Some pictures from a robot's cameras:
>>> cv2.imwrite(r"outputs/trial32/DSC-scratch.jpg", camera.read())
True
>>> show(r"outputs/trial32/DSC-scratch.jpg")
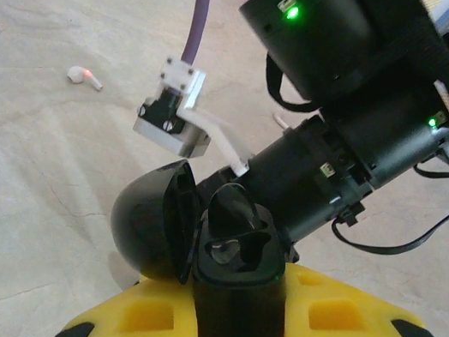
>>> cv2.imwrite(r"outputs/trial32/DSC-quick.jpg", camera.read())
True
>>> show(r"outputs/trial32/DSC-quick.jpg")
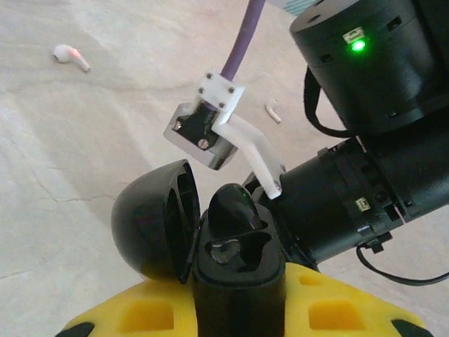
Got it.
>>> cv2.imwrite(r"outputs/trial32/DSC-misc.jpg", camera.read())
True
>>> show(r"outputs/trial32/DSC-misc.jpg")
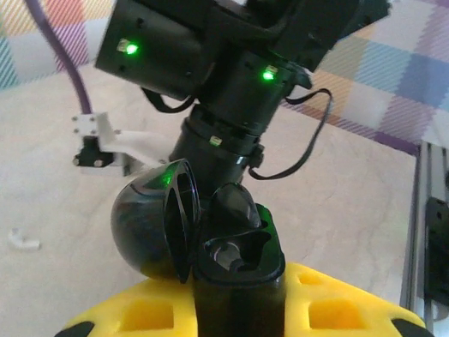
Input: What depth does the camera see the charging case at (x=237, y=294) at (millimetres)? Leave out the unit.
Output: 64
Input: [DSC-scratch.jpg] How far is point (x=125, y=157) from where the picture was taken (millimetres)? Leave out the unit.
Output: 302
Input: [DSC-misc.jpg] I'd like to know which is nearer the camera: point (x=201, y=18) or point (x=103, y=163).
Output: point (x=201, y=18)
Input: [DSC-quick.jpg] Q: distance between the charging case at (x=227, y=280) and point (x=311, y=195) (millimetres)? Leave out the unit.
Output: 122
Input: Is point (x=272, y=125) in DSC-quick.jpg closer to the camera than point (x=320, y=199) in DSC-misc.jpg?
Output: yep
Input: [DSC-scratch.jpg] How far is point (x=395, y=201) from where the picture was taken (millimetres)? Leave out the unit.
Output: 463
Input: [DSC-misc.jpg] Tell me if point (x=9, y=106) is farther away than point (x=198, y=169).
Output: yep
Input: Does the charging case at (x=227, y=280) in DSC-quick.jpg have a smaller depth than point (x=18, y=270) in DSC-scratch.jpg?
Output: yep
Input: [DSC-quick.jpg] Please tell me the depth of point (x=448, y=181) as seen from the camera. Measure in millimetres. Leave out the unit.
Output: 156
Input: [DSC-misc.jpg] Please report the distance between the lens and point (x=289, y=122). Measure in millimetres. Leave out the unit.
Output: 671
